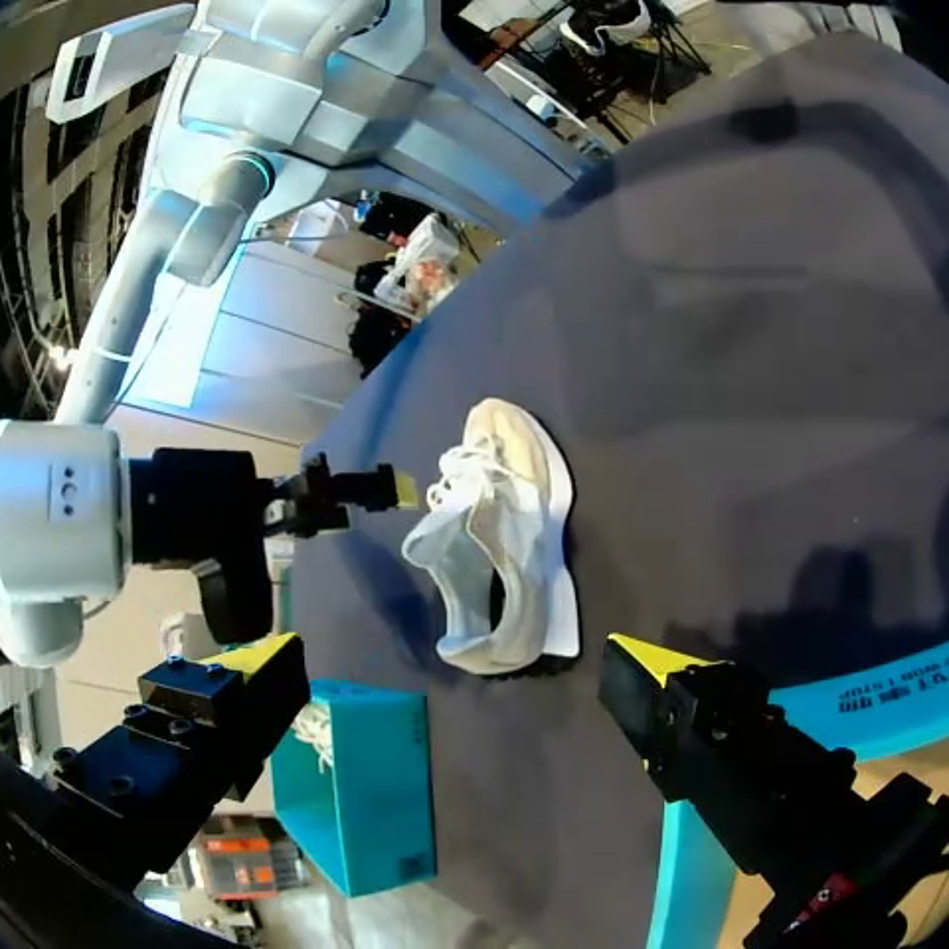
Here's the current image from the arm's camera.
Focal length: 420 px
Question: I need the width of the shoe at <487, 534>. (Unit: centimetres)
Answer: 14.3 cm

Question: Camera-to-teal box at <360, 815> range? (Unit: centimetres)
Answer: 39.0 cm

